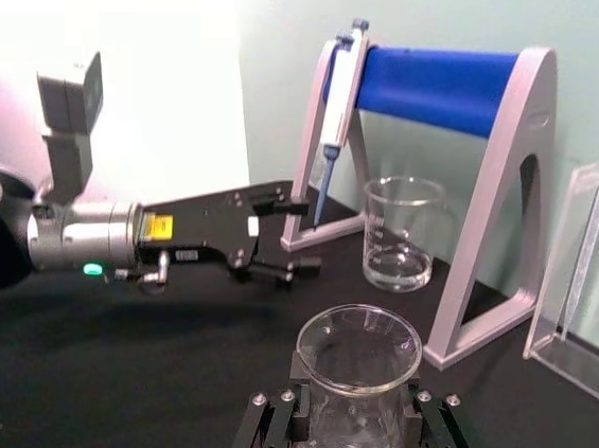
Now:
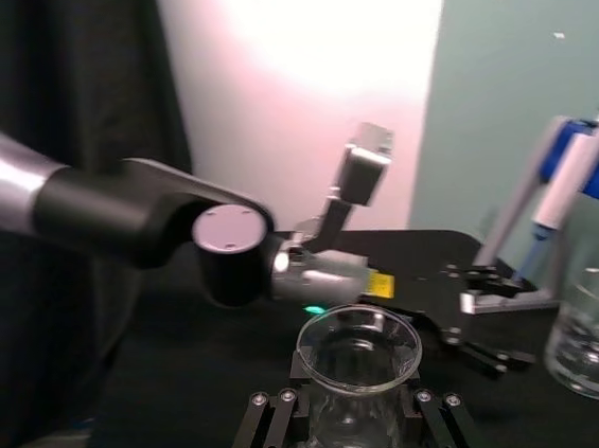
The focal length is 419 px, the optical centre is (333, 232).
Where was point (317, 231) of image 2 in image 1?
[52, 178]
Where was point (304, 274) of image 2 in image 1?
[65, 233]
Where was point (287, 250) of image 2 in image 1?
[32, 209]
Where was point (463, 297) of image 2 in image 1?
[251, 221]
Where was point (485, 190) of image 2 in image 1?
hidden
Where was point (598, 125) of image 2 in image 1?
[352, 40]
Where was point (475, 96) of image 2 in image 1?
[277, 41]
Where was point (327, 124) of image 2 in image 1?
[135, 92]
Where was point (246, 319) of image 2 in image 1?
[50, 307]
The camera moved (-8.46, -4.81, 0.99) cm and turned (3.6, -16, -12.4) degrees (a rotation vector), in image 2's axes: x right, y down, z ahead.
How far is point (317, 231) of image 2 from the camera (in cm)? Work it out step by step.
Same point in image 1: (52, 178)
Lens distortion: small
With the camera's turn undone = (52, 178) rotated by (-3.6, 16, 12.4) degrees = (211, 170)
Shift in x = 211 − 317 = -106 px
Pixels from centre = 211 − 333 = -122 px
Depth = (focal length × move right − pixels from centre × move ahead) / shift = (419 × (-8.46) − (-122) × 0.99) / (-106) = (-3544.74 − (-120.78)) / (-106) = -3423.96 / (-106) = 32.3 cm
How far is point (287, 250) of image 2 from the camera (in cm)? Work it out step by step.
Same point in image 1: (32, 209)
Lens distortion: small
With the camera's turn undone = (32, 209) rotated by (-3.6, 16, 12.4) degrees = (190, 193)
Shift in x = 190 − 287 = -97 px
Pixels from centre = 190 − 333 = -143 px
Depth = (focal length × move right − pixels from centre × move ahead) / shift = (419 × (-8.46) − (-143) × 0.99) / (-97) = (-3544.74 − (-141.57)) / (-97) = -3403.17 / (-97) = 35.1 cm
